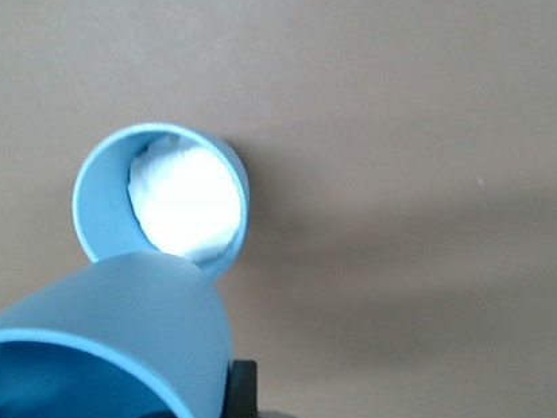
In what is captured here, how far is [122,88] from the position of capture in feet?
1.075

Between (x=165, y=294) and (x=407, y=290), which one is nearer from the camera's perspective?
(x=165, y=294)

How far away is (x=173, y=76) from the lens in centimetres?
32.5

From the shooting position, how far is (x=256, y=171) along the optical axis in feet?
1.097

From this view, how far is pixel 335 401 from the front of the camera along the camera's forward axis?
0.361m

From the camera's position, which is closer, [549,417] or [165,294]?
[165,294]

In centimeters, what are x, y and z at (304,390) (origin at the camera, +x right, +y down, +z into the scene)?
(1.7, 12.5, 36.0)

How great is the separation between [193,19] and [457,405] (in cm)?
30.8

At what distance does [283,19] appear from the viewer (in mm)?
317

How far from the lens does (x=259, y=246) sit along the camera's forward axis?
0.343 m

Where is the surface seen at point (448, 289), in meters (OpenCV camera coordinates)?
(0.111, 0.052, 0.343)

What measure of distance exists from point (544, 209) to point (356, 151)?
4.87 inches

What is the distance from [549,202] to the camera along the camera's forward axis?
0.331 m

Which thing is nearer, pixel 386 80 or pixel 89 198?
pixel 89 198

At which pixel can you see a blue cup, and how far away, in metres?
[57,397], 0.163 metres

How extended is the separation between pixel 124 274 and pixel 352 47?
22.3cm

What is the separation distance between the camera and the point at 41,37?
324mm

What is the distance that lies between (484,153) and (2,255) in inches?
12.81
